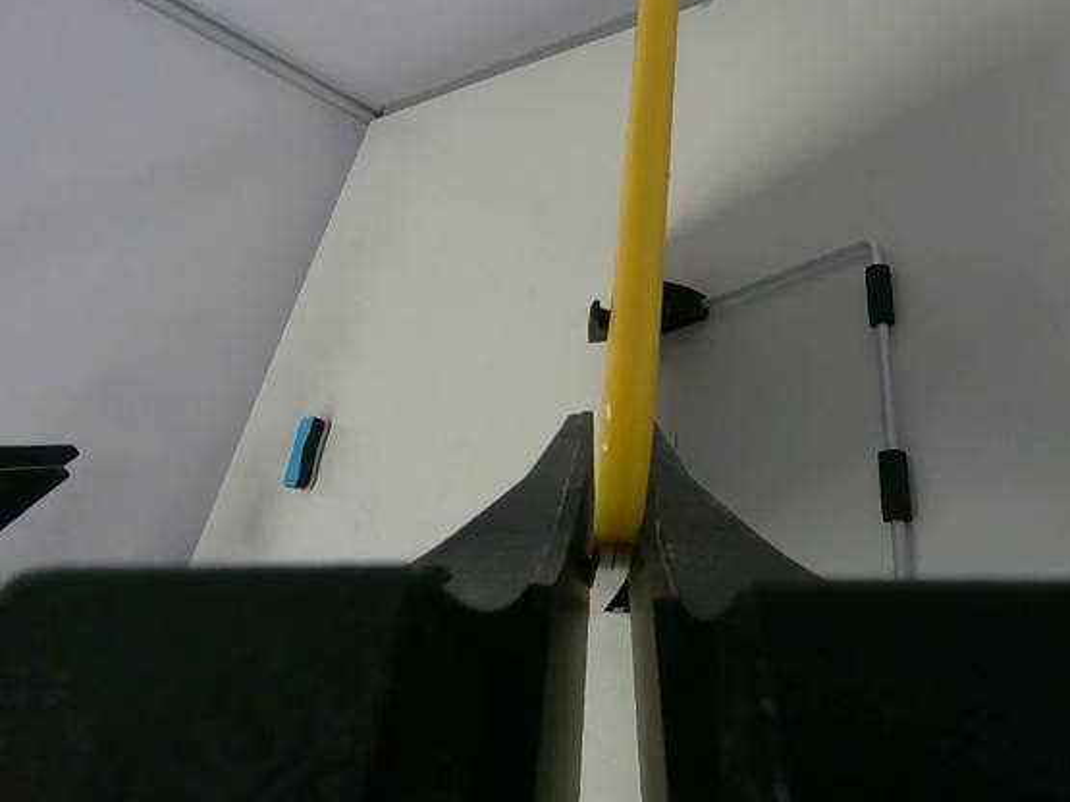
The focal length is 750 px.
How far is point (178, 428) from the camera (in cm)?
101.0
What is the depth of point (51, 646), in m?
0.032
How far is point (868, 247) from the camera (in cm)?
33.2
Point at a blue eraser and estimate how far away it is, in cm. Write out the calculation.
Position in the image: (311, 436)
Edge pixels: (296, 489), (316, 417)
Size in pixels = sqrt((316 - 296)^2 + (489 - 417)^2) = 75 px
True size ≈ 7.3 cm
Depth = focal length * true size / size in pixels = 750 * 7.3 / 75 = 73.0 cm
